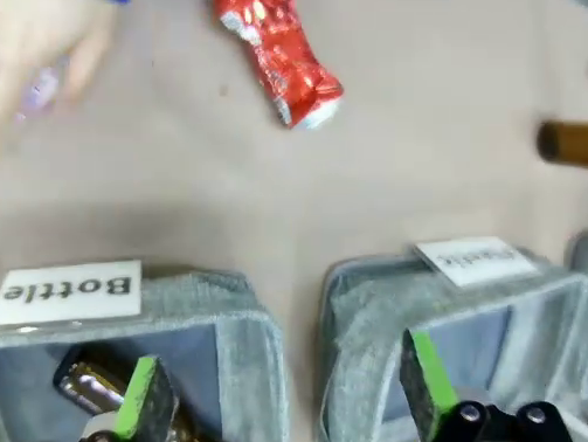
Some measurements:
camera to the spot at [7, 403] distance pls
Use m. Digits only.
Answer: 0.286
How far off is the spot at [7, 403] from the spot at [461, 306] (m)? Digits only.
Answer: 0.392
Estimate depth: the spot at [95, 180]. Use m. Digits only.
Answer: 0.296
